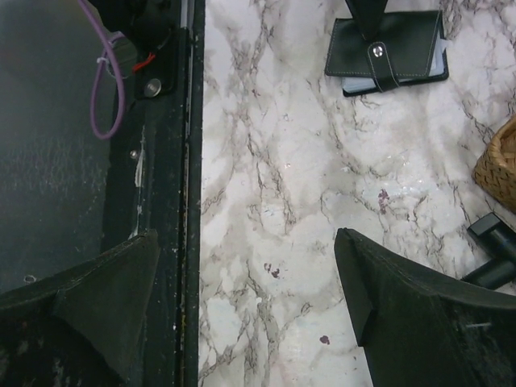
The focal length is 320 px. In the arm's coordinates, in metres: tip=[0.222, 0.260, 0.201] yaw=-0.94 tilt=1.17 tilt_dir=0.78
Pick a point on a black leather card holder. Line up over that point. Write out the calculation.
Black leather card holder: pixel (398, 56)
Spot straight below the gripper: (318, 262)
Error right in the picture ≈ 0.099 m
Error up in the picture ≈ 0.196 m
Picture right, in the arm's axes = (cos(yaw), sin(yaw)) = (cos(-0.94), sin(-0.94)) = (0.590, -0.808)
Picture up, in the arm's axes = (-sin(yaw), cos(yaw)) = (0.808, 0.590)
Move = error right · picture right + error up · picture up = 0.099 · (0.590, -0.808) + 0.196 · (0.808, 0.590) = (0.217, 0.036) m
Target = tip + move = (0.222, 0.260) + (0.217, 0.036) = (0.439, 0.296) m
Distance to move = √(0.217² + 0.036²) = 0.220 m
Lined up to begin with (within 0.02 m)? 0.220 ≥ 0.02, so no
